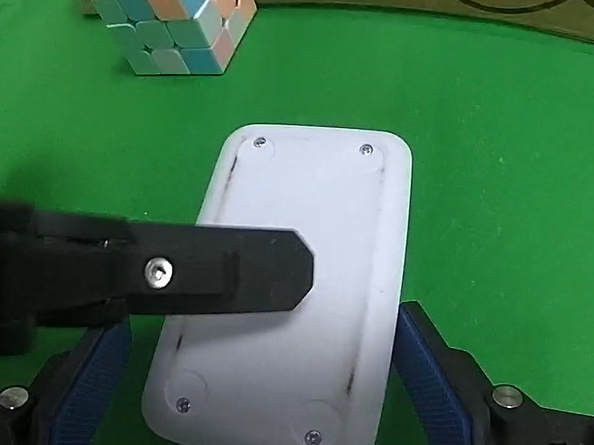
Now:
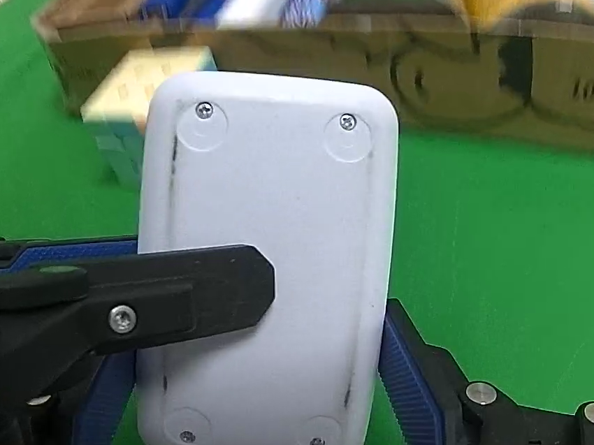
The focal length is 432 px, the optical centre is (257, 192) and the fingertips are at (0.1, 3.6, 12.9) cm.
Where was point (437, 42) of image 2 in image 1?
out of view
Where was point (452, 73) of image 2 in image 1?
out of view
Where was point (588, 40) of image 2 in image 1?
out of view
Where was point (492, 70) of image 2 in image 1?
out of view
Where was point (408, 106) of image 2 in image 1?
out of view
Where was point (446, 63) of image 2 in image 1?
out of view
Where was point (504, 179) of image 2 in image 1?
[551, 77]
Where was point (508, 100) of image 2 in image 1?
out of view
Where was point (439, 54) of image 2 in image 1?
out of view
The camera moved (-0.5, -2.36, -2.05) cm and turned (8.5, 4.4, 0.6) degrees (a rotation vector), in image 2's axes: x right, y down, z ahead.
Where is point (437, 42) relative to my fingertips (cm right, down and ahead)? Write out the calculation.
Match in image 1: out of view, so can't triangulate
Depth by eye ≈ 15.4 cm
Right of the camera ≈ 7.2 cm
Down from the camera ≈ -6.0 cm
Offset = (right, down, depth) − fingertips = (7.2, -6.0, 15.4) − (0.1, 3.6, 12.9) = (7.1, -9.6, 2.5) cm
Between the fingers? no
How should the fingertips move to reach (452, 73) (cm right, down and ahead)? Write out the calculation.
Match in image 1: out of view, so can't triangulate
Depth by eye ≈ 16.3 cm
Right of the camera ≈ 8.2 cm
Down from the camera ≈ -5.0 cm
Offset = (right, down, depth) − fingertips = (8.2, -5.0, 16.3) − (0.1, 3.6, 12.9) = (8.1, -8.6, 3.4) cm
Between the fingers? no
